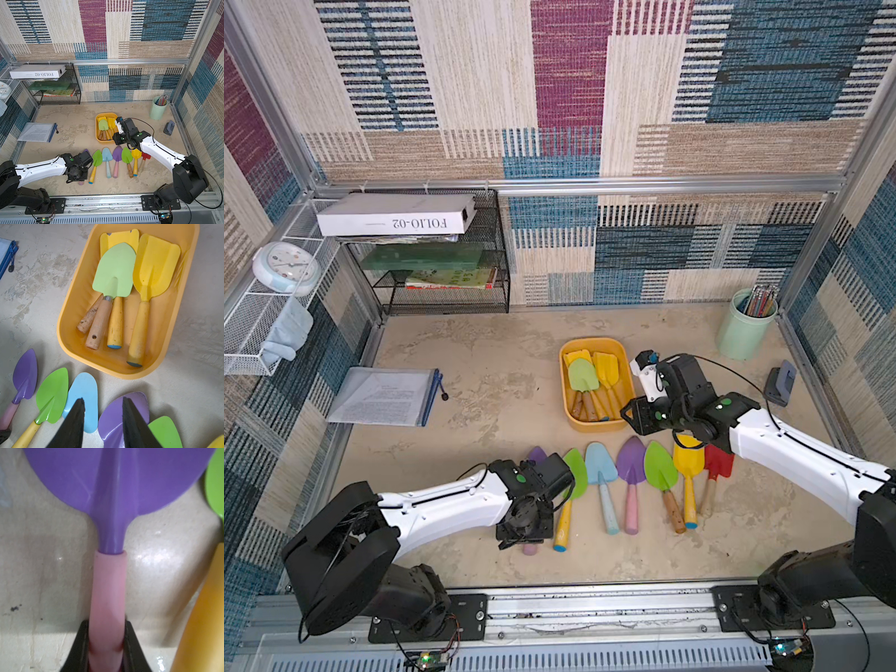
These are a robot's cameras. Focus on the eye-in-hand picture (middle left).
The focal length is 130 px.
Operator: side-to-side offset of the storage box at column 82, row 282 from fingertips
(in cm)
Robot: Estimate: 3.9 cm to the left.
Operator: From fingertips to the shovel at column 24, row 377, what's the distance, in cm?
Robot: About 24.1 cm.
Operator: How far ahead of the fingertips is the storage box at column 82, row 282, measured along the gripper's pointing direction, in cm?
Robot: 18.2 cm from the fingertips.
